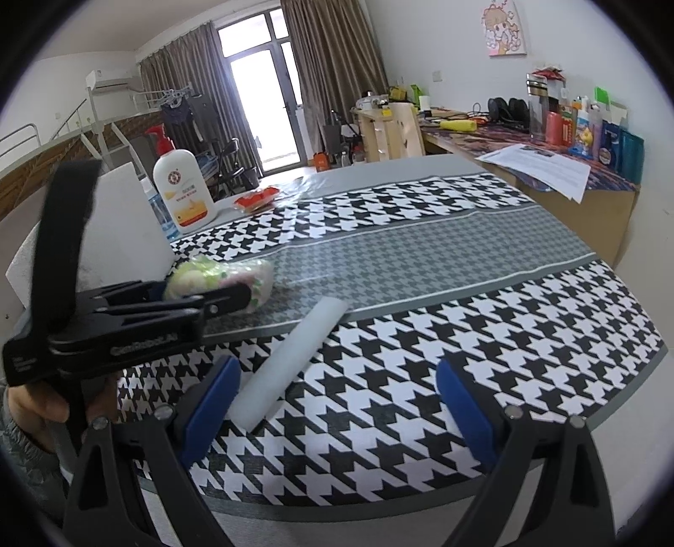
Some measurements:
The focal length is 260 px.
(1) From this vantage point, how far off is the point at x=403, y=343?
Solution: Somewhere near 6.0 in.
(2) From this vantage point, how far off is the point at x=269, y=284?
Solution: Somewhere near 7.3 in.
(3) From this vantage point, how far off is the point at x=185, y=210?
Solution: Somewhere near 14.2 in.
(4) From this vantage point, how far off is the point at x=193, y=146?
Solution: Somewhere near 115.2 in.
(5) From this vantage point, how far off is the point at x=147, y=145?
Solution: Somewhere near 101.4 in.
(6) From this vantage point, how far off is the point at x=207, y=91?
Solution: Somewhere near 95.4 in.
